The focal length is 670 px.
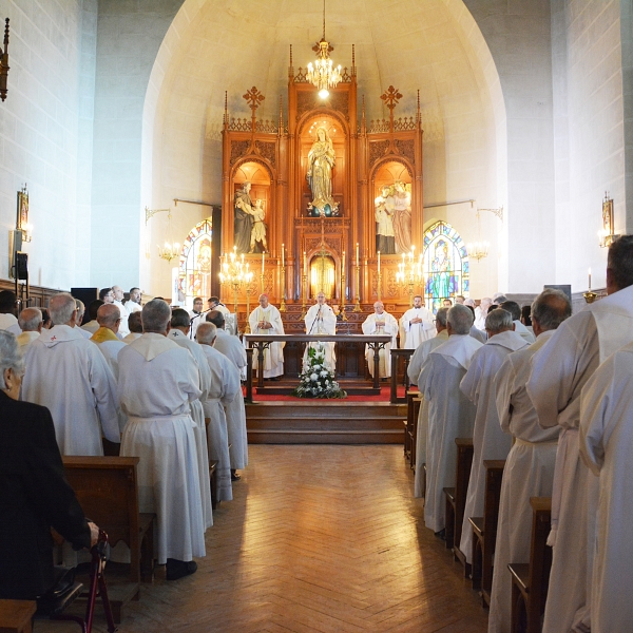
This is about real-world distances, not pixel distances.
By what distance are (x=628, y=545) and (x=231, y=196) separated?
14444mm

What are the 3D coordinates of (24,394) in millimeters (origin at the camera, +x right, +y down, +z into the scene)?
(-1993, 530, 4605)

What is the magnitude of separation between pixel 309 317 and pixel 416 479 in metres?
7.63

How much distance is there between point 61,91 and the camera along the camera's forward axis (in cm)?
1262

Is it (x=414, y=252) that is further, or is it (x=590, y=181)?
(x=414, y=252)

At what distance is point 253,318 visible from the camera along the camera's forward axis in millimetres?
13664

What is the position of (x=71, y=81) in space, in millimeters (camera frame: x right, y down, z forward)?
(-4778, -4572, 13133)

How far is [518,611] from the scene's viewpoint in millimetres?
3338

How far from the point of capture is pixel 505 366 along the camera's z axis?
3.78 meters

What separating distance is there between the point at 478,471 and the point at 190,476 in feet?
6.30

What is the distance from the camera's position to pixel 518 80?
46.4ft

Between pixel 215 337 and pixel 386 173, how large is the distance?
10.8 meters

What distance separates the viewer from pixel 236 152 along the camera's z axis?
52.5 ft

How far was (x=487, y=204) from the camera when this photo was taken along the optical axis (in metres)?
15.7

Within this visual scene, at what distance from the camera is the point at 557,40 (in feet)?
46.2

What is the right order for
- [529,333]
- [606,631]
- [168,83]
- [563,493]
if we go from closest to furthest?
[606,631] → [563,493] → [529,333] → [168,83]

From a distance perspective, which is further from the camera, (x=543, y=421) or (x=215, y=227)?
(x=215, y=227)

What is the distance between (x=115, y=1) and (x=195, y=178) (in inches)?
166

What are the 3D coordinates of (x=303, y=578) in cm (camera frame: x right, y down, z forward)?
(-9, 173, 444)

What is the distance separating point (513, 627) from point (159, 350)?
2.63m

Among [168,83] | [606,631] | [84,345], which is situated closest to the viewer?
[606,631]

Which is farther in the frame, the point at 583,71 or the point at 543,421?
the point at 583,71

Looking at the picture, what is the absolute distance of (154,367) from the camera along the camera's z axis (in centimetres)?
438
